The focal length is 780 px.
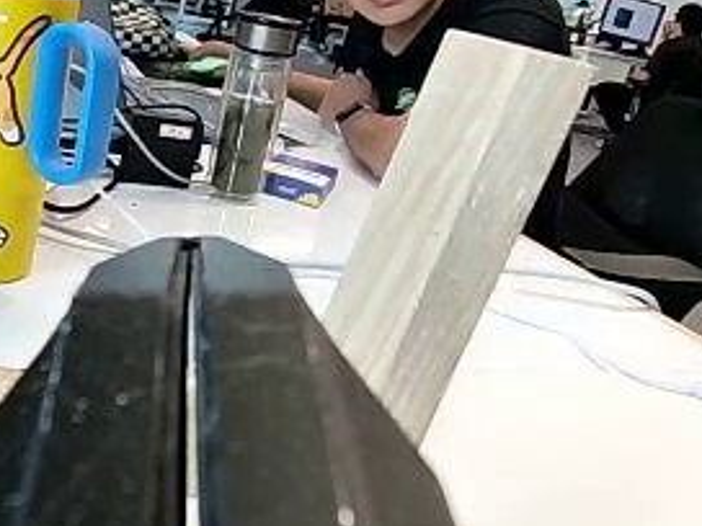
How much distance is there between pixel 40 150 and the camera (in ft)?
1.455

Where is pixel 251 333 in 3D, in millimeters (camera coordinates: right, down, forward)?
(-9, 6, 70)

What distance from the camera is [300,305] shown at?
0.251 feet

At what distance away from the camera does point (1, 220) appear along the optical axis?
461mm

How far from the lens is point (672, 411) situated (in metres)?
0.609

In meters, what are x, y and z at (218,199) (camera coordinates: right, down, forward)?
(-0.129, -0.061, 0.757)

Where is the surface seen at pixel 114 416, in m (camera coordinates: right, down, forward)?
(-0.019, 0.013, 0.062)

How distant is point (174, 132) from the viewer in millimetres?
743

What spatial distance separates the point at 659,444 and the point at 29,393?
21.43 inches

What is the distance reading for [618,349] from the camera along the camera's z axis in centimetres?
67.7

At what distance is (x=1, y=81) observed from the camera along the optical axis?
0.423m

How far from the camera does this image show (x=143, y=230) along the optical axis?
0.629m

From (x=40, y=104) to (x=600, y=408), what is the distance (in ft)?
1.360

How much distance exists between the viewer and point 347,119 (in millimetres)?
1129
